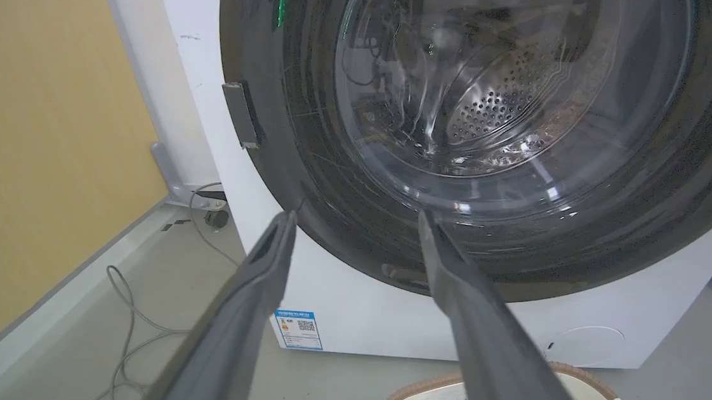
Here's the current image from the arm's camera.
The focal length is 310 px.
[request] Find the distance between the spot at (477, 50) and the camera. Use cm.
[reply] 29 centimetres.
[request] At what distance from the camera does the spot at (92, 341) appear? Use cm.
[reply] 65 centimetres.
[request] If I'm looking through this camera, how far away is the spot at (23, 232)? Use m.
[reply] 0.62 metres.
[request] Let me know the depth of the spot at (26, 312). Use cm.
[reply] 63 centimetres.
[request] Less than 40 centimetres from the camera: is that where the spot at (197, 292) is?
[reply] No.
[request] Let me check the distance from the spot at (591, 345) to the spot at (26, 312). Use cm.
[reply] 107 centimetres.
